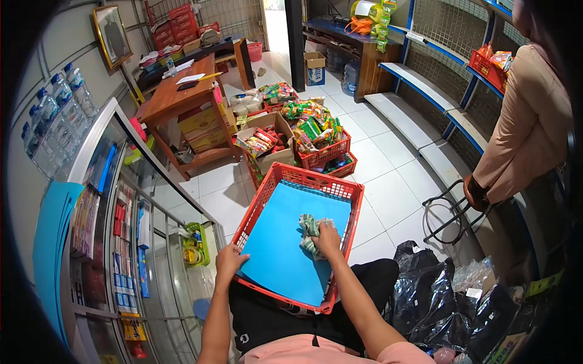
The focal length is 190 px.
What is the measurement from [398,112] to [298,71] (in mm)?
1185

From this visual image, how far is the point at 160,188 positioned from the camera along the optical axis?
155.1 cm

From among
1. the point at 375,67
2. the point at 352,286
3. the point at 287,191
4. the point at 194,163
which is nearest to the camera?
the point at 352,286

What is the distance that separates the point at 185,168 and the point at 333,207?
133.1 centimetres

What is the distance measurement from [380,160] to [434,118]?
859mm

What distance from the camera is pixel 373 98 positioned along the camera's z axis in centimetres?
179.5

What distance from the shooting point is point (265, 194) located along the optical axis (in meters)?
0.708

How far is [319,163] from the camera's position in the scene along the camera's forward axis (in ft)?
4.034

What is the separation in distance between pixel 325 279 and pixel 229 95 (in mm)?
2241

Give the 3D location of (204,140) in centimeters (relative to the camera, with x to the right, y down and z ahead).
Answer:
(-72.1, -27.2, 137.1)

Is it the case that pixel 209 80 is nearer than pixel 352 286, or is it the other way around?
pixel 352 286

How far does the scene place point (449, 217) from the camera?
3.375 ft

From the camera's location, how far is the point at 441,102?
108.2 cm

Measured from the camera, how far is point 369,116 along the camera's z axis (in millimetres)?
1836

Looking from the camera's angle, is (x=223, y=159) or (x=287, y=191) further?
(x=223, y=159)

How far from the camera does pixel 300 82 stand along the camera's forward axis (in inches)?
79.82

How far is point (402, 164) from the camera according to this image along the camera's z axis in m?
1.416

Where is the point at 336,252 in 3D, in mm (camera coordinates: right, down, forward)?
(121, 221, 482)

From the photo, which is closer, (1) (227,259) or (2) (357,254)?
(1) (227,259)

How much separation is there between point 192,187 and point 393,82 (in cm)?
235.9

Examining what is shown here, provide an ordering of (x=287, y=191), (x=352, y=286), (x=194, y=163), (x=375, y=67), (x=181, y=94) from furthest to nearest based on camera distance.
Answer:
(x=375, y=67), (x=194, y=163), (x=181, y=94), (x=287, y=191), (x=352, y=286)

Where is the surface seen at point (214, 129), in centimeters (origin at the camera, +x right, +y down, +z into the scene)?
(-60.6, -33.6, 130.6)

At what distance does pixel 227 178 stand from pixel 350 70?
1.669 m
